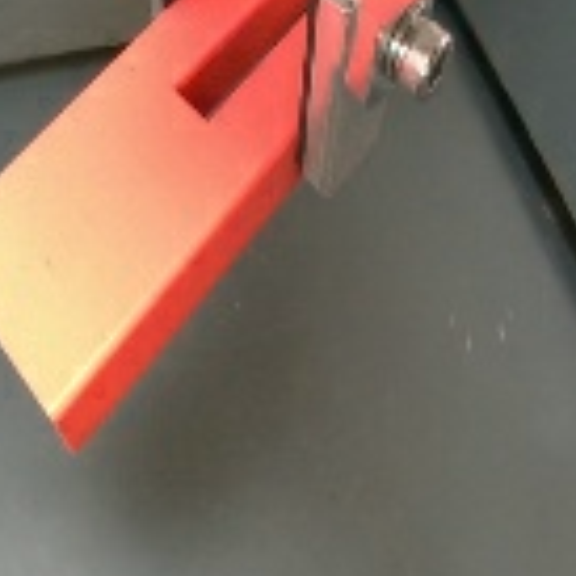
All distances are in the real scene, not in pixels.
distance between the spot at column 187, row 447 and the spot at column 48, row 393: 4 inches
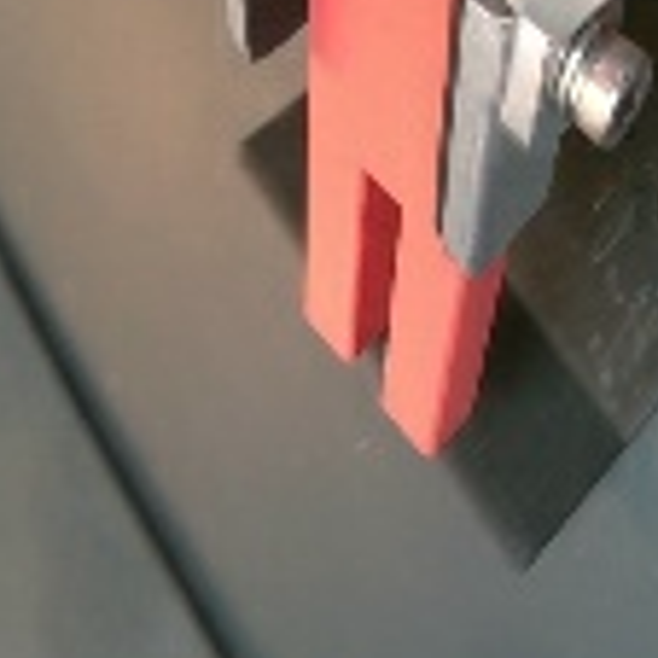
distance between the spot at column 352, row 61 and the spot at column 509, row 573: 6 inches
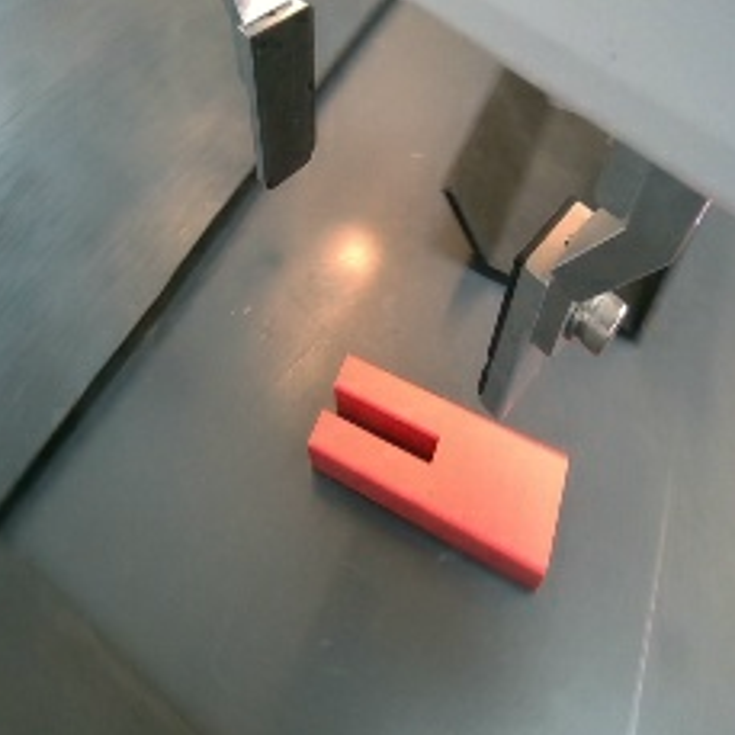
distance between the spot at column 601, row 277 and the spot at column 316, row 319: 7 inches
